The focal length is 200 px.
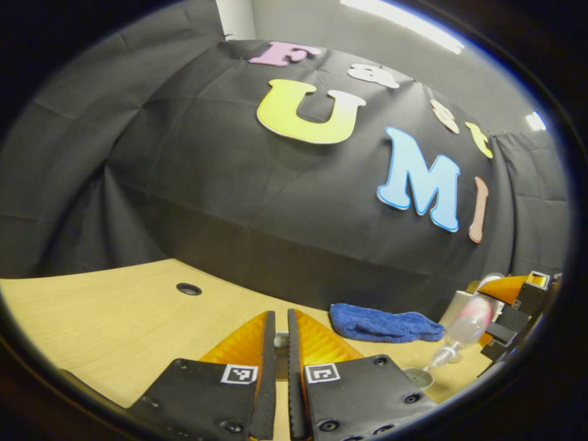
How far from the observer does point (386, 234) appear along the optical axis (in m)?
0.53

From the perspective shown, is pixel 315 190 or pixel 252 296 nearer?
pixel 252 296

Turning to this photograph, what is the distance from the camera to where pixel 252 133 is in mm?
520

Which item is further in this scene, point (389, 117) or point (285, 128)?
point (389, 117)

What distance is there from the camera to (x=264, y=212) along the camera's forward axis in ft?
1.68

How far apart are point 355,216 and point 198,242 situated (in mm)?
453

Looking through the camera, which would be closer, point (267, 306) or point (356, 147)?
point (267, 306)

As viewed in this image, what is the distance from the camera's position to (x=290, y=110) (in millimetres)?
541

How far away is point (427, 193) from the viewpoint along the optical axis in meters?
0.55

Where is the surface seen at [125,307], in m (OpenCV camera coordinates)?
(-0.258, 0.154, 0.187)

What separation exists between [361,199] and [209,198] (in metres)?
0.43

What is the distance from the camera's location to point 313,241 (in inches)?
20.31

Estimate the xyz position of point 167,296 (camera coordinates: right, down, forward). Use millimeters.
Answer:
(-241, 166, 293)

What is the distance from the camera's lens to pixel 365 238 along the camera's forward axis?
526 millimetres

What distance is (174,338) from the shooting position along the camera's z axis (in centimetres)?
18.5

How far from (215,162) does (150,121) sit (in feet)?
1.20

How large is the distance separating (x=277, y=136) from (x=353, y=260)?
1.500 feet
